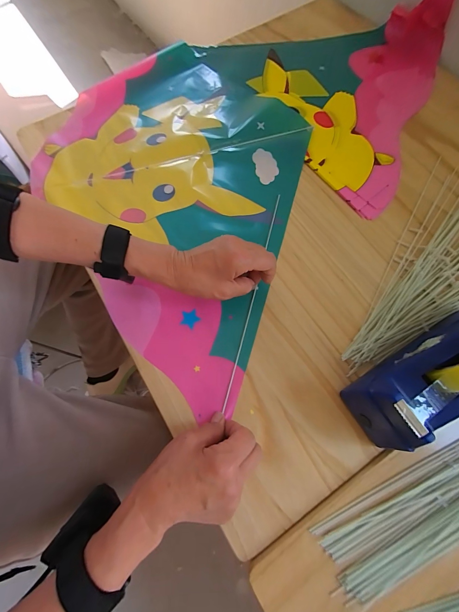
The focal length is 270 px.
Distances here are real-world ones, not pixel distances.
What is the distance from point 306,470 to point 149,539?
17.2 cm

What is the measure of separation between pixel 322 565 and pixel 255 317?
0.269 metres

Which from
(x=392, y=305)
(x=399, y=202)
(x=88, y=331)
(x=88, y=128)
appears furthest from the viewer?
(x=88, y=331)

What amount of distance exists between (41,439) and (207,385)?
20.7cm

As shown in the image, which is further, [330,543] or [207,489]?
[330,543]

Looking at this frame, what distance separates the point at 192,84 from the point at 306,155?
0.296 meters

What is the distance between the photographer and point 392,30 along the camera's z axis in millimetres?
543

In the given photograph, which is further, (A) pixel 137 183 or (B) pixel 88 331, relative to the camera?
(B) pixel 88 331

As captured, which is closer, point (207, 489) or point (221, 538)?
point (207, 489)

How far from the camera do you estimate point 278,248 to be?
41.2cm

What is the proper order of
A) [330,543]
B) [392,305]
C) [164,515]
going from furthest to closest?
1. [392,305]
2. [330,543]
3. [164,515]

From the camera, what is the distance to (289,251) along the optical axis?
0.408m

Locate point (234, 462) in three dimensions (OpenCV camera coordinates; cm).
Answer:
(0.4, 14.4, 24.8)

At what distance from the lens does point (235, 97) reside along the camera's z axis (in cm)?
52.0

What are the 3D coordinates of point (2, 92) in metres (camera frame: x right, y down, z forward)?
(-0.710, -0.666, 0.843)

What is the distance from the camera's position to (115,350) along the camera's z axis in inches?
26.75

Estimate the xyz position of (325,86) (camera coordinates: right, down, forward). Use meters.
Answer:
(0.189, -0.429, 0.530)

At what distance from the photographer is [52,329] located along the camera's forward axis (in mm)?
867

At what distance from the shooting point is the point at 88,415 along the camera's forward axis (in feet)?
1.151

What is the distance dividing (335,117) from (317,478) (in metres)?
0.580

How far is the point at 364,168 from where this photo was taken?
0.438 meters

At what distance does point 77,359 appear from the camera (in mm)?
867

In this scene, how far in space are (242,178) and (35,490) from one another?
507mm
